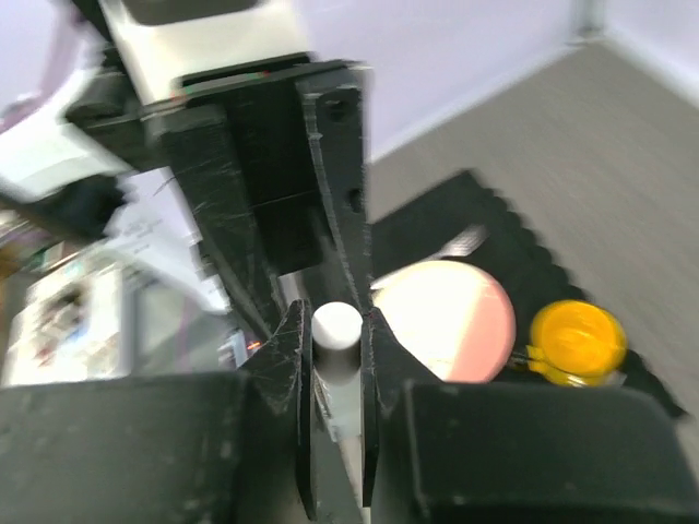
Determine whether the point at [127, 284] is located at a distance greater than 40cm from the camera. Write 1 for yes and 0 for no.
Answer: 1
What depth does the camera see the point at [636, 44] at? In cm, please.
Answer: 72.6
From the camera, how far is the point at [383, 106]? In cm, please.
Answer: 84.4
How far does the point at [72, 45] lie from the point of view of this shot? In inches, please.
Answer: 23.1
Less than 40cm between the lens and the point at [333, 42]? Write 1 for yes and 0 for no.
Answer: 0
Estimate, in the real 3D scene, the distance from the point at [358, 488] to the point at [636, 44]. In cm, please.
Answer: 84.2
